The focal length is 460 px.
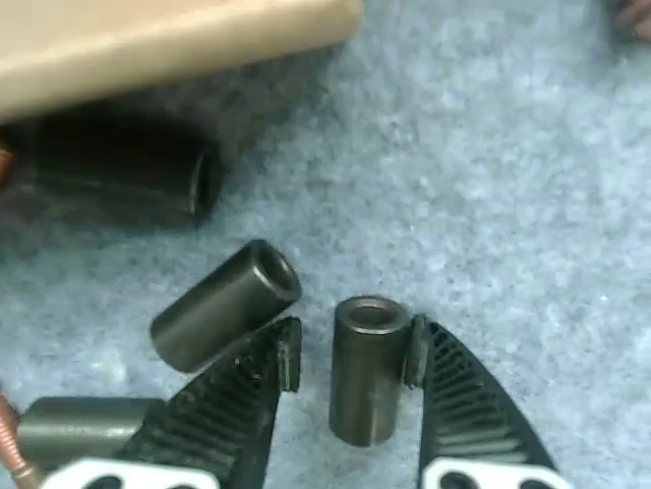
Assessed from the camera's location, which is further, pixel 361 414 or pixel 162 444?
pixel 361 414

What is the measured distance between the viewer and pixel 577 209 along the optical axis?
10.7cm

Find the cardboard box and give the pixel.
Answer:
(153, 41)

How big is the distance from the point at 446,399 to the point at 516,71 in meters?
0.069

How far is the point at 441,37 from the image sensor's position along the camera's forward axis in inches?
3.75

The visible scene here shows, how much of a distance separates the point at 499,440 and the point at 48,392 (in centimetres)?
12.3

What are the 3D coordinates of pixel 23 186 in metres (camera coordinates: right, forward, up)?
(-0.075, 0.110, 0.014)

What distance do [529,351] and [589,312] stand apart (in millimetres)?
18

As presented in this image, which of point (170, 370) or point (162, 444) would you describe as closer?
point (162, 444)

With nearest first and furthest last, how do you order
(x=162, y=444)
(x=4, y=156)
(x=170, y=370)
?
1. (x=162, y=444)
2. (x=4, y=156)
3. (x=170, y=370)

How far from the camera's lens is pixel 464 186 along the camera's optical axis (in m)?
0.106

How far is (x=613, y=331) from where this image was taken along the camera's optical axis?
117 mm

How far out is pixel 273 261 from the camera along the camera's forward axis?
4.35 inches

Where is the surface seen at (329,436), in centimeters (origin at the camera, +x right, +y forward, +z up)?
(-0.2, 13.4, -5.6)

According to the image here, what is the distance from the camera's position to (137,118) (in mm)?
104

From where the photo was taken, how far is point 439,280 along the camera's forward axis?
0.376ft

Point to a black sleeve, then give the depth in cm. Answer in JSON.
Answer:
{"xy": [368, 377], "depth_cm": 10.8}

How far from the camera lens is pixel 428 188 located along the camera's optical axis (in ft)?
0.350
